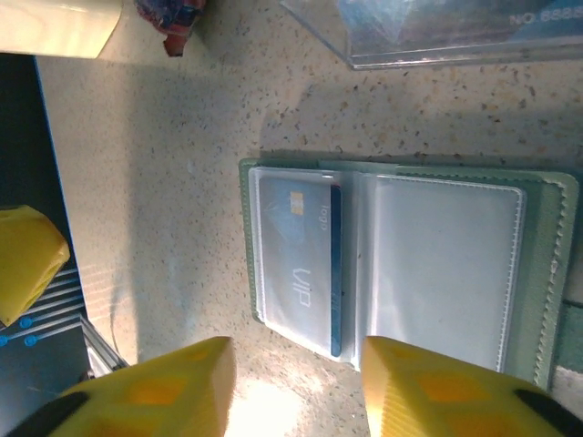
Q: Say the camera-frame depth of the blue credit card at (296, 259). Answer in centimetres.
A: 18.2
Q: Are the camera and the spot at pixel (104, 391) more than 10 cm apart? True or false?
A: false
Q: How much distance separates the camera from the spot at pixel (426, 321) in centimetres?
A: 14.0
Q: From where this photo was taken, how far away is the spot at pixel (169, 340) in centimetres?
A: 37.0
